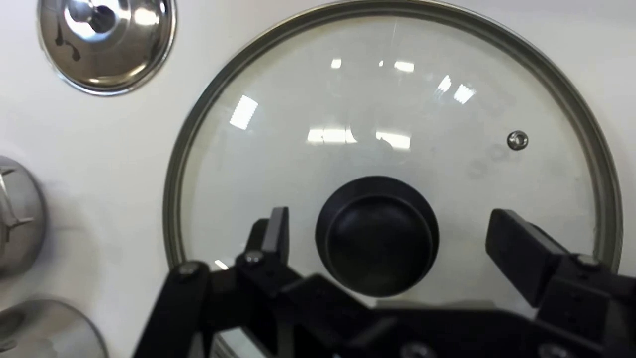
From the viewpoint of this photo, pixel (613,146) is 0.197 m away.
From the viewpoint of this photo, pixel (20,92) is 0.241 m away.
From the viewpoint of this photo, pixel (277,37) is 0.213 m away.
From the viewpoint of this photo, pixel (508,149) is 0.203 m away.
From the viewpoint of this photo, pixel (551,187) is 0.201 m away.
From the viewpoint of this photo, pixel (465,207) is 0.208 m away.
